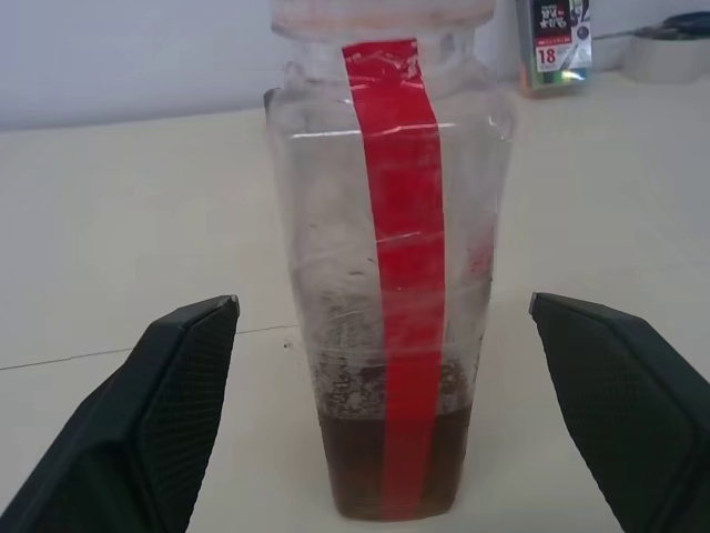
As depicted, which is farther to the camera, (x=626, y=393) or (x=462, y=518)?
(x=462, y=518)

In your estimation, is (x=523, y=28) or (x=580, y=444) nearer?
(x=580, y=444)

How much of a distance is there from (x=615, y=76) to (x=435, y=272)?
57.7 cm

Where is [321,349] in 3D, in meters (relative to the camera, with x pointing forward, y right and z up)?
(0.106, -0.008, -0.020)

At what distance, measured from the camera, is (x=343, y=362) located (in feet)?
0.346

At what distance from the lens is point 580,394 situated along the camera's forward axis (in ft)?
0.267

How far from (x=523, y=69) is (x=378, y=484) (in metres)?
0.485

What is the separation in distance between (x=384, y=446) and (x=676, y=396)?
0.078 metres

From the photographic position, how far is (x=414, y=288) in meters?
0.091

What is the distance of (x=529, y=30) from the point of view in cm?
45.3

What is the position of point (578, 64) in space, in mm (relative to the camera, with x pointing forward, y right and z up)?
(464, 239, 218)

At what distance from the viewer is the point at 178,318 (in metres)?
0.080

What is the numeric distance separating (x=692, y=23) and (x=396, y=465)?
617 mm

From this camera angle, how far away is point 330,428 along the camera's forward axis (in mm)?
121

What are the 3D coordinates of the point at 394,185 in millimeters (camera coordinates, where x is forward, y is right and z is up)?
(80, 7, 15)

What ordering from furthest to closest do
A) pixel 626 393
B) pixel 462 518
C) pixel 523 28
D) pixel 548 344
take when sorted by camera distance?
pixel 523 28
pixel 462 518
pixel 548 344
pixel 626 393

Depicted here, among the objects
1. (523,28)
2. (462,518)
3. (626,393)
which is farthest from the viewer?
(523,28)

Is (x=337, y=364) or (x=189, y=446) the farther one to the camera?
(x=337, y=364)

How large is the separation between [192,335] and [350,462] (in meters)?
0.073

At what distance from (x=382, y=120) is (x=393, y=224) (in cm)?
2.0

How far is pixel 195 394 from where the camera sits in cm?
7.4

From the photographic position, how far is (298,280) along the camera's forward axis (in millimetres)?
97

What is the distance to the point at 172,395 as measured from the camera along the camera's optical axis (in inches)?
2.58
